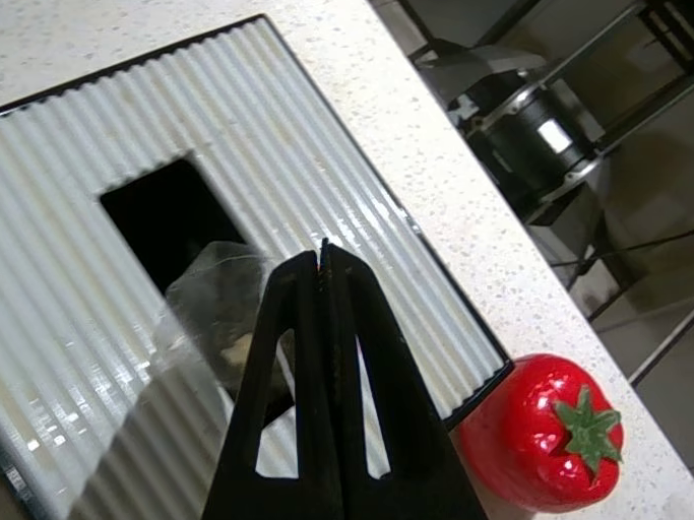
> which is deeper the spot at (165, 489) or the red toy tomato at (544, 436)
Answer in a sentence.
The red toy tomato at (544, 436) lies farther out.
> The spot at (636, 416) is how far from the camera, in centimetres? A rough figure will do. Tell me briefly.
Roughly 43 centimeters.
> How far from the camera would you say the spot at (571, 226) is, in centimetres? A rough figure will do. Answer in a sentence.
It's about 134 centimeters away.
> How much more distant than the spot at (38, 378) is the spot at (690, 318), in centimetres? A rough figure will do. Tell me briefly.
Roughly 103 centimeters farther from the camera.
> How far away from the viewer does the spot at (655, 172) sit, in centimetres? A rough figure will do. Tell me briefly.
Looks like 143 centimeters.
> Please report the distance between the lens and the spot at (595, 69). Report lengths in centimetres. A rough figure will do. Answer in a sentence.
I'd estimate 140 centimeters.
